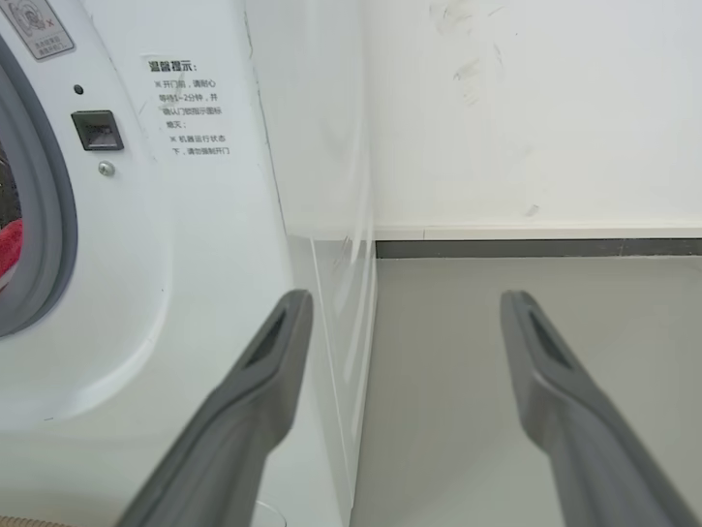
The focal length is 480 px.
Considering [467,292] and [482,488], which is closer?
[482,488]

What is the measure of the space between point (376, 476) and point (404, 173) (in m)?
0.537

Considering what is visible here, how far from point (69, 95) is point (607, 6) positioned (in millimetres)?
750

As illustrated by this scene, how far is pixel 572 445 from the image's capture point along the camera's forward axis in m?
0.073

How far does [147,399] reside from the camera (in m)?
0.385

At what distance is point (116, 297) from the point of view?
0.356 metres

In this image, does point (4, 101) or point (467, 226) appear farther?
point (467, 226)

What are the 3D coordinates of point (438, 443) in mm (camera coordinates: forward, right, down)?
(635, 117, 243)

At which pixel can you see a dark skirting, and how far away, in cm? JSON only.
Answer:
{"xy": [547, 246], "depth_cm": 93.6}

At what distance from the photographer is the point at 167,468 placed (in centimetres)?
7.2

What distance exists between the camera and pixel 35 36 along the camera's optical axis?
257mm

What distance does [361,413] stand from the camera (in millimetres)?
656

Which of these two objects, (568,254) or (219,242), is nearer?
(219,242)

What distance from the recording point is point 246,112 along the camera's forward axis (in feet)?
0.804

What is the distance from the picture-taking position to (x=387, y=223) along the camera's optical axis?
0.967 meters

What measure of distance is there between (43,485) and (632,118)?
95.8 centimetres

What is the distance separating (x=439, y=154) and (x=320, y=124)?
1.706 ft

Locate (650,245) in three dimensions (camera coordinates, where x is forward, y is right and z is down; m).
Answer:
(0.900, 0.596, -0.038)
